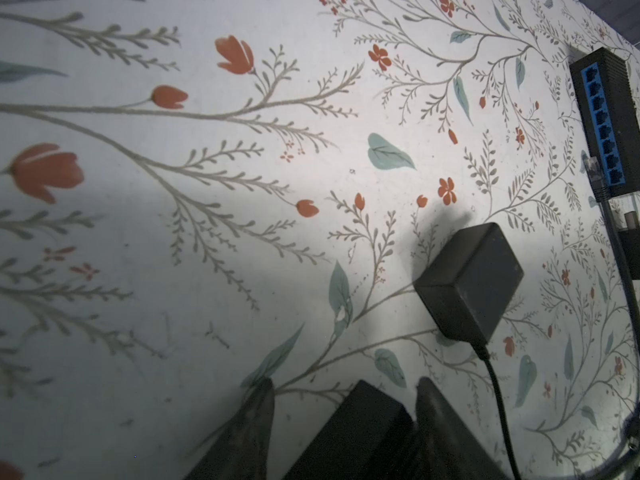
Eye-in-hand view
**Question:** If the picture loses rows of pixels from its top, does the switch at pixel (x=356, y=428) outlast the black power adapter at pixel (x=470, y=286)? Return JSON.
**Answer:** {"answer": "yes"}

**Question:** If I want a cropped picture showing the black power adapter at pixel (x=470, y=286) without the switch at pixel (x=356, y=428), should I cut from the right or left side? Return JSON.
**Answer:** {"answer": "left"}

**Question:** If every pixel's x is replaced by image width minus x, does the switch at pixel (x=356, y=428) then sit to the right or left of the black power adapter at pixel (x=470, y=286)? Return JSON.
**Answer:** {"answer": "right"}

